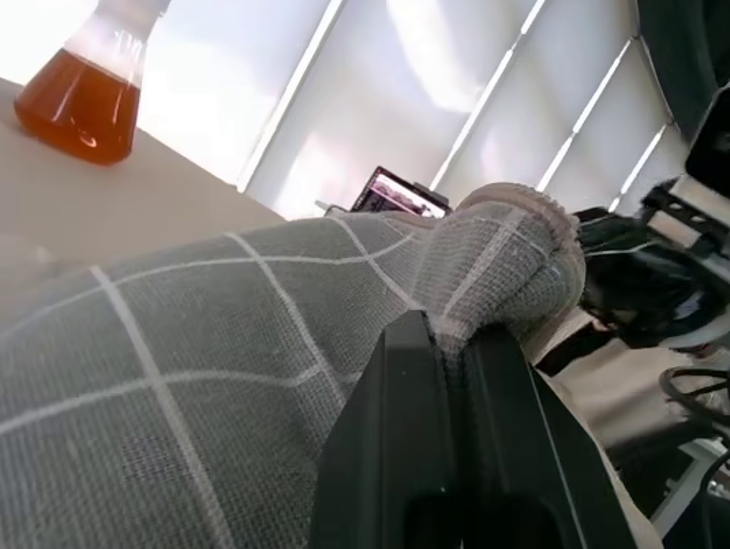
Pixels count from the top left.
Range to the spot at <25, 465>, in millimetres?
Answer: I'd estimate 77 mm.
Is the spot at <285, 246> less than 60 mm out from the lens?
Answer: No.
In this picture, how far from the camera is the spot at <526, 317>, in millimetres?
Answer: It's 89 mm away.
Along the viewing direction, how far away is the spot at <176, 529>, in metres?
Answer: Around 0.073 m.
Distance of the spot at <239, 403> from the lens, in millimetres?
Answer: Maybe 91 mm.
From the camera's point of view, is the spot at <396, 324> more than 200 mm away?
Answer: No.
